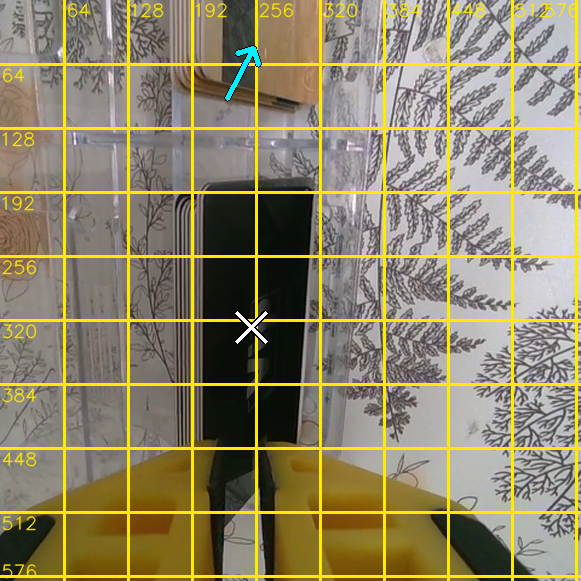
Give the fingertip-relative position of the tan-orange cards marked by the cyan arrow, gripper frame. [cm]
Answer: right 0.2 cm; up 7.4 cm; forward 3.6 cm
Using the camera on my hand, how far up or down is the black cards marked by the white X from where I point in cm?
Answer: up 1.6 cm
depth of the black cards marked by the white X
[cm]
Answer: 11.0 cm
